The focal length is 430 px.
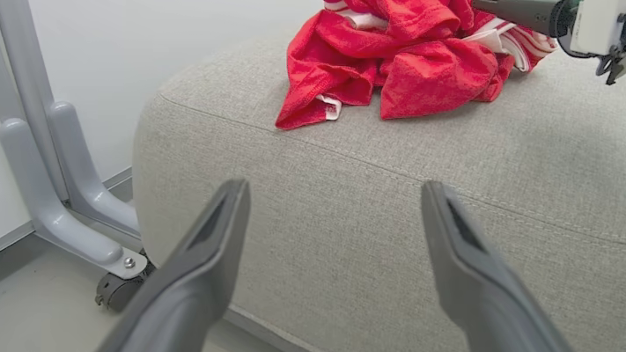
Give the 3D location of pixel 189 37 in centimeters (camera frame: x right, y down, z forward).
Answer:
(-23.3, -26.5, 81.8)

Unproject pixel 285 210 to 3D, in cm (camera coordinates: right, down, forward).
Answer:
(-2.3, 3.0, 37.6)

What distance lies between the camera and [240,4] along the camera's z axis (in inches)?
36.37

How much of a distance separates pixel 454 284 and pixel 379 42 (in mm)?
317

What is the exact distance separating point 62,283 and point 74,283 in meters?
0.016

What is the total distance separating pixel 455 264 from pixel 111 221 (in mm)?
673

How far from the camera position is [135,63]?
28.52 inches

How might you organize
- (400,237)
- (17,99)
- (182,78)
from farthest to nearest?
(17,99) → (182,78) → (400,237)

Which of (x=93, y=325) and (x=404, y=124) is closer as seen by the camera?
(x=404, y=124)

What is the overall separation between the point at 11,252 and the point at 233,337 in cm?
40.2

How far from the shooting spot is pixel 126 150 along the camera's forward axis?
75.9 cm

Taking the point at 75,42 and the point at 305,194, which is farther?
the point at 75,42

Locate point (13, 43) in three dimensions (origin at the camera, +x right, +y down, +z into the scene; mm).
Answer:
(-385, -171, 548)

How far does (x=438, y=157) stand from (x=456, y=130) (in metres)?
0.033

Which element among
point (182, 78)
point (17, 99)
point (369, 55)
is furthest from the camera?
point (17, 99)

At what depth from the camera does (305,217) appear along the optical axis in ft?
1.204

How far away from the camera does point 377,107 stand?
38.2 centimetres

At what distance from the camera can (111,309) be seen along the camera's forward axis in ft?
1.958

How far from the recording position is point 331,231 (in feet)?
1.174

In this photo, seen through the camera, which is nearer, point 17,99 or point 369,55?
point 369,55

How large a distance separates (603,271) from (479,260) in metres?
0.267

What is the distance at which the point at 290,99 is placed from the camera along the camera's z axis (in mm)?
367

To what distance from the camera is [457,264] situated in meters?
0.082
